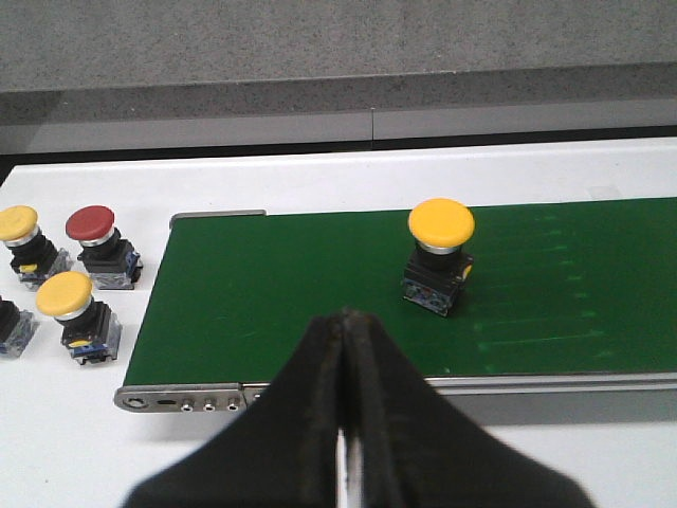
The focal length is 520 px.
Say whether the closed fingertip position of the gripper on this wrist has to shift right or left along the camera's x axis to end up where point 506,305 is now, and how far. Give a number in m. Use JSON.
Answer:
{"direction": "right", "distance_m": 0.113}

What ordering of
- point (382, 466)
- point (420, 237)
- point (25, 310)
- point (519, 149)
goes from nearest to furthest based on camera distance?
point (382, 466) → point (420, 237) → point (25, 310) → point (519, 149)

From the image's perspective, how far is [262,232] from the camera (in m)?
0.416

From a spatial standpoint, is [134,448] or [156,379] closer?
[156,379]

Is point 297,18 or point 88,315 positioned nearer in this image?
point 88,315

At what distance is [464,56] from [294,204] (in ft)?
0.751

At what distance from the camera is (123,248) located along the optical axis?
17.75 inches

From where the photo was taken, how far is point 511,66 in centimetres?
51.4

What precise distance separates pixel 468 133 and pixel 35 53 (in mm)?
486

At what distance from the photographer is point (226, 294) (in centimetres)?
37.4

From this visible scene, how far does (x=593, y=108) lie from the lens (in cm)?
55.3

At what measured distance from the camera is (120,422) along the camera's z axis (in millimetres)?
381

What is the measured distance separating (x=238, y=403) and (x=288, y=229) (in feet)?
0.468

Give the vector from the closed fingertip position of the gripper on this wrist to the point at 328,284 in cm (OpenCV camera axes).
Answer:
(-0.8, 0.4, 26.0)

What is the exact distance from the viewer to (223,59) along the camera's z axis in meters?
0.551

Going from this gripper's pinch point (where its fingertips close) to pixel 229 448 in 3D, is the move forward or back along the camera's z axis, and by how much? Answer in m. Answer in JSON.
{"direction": "back", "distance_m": 0.053}

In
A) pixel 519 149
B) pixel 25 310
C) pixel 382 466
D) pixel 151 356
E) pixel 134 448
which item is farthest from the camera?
pixel 519 149

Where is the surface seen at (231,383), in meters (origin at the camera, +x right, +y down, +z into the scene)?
(-0.067, 0.094, 0.324)

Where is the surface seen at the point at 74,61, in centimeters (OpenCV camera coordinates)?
(-28.3, -18.2, 56.3)

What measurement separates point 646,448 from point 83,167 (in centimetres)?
59.0

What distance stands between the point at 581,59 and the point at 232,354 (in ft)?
1.410

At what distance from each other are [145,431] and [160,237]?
19.5 cm

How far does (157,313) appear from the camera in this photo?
365 millimetres

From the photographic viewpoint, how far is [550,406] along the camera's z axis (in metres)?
0.375

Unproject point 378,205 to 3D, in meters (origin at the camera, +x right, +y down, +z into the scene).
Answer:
(0.039, -0.027, 0.526)

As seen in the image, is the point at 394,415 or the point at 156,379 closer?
the point at 394,415

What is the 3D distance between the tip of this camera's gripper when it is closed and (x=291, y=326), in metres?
0.240
